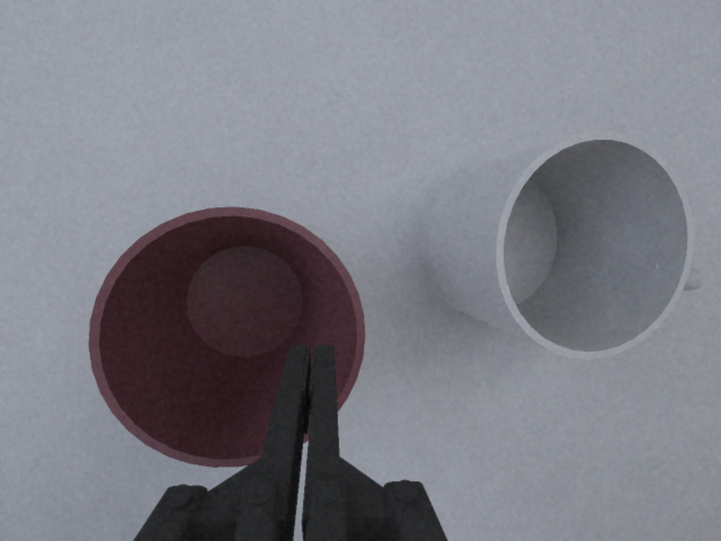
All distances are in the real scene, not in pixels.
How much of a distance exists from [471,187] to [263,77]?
0.11 metres

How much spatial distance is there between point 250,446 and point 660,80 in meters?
0.30

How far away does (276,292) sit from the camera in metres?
0.22

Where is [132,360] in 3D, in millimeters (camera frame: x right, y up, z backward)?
(-81, -32, -156)

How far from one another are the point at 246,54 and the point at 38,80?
3.60 inches

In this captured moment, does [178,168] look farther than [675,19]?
No

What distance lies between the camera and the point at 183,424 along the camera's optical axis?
159 millimetres

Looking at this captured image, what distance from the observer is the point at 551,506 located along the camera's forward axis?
0.28m

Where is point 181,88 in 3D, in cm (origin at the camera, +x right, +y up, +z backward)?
(-8.4, 8.6, -20.7)

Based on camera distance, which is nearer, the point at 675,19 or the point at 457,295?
the point at 457,295

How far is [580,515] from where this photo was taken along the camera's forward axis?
28.0 centimetres

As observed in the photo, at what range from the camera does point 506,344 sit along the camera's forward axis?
0.26 meters

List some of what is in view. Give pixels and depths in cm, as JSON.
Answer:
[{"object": "cup", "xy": [217, 329], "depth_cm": 21.7}]

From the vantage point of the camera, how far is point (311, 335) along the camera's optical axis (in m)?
0.20

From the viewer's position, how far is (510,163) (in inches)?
6.84

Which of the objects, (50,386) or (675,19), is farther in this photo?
(675,19)

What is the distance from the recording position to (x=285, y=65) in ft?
0.71

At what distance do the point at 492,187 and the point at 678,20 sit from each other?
198 millimetres
